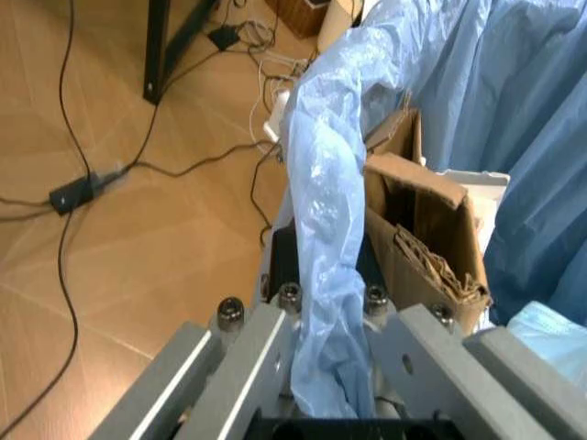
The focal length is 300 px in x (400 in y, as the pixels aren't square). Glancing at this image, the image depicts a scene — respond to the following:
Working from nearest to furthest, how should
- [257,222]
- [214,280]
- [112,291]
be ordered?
[112,291] → [214,280] → [257,222]

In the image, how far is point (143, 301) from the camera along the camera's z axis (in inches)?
32.80

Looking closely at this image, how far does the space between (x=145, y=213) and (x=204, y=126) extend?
394mm

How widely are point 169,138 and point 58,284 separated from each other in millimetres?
516

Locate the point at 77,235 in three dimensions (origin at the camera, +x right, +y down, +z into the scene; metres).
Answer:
(-0.610, 0.025, 0.831)

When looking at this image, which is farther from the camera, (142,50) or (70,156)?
(142,50)

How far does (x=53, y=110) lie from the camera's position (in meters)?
0.957

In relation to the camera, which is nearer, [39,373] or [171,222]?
[39,373]

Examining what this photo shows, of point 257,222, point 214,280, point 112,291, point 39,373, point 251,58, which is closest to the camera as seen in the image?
point 39,373

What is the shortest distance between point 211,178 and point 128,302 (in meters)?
0.441

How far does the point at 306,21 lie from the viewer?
1.792 m

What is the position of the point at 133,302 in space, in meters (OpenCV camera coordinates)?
(-0.443, 0.166, 0.820)

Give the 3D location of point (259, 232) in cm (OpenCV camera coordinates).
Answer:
(-12.4, 2.5, 110.2)

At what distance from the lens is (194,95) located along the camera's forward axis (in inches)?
49.49

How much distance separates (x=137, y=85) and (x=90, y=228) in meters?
0.507

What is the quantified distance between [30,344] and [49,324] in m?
0.044

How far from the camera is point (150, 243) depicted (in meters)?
0.911

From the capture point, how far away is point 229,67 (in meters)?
1.438

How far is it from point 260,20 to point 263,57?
0.271 metres

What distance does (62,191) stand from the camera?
832mm

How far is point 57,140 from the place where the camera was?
0.922 meters

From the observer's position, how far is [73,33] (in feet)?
3.646

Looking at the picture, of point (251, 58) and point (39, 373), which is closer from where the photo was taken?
point (39, 373)
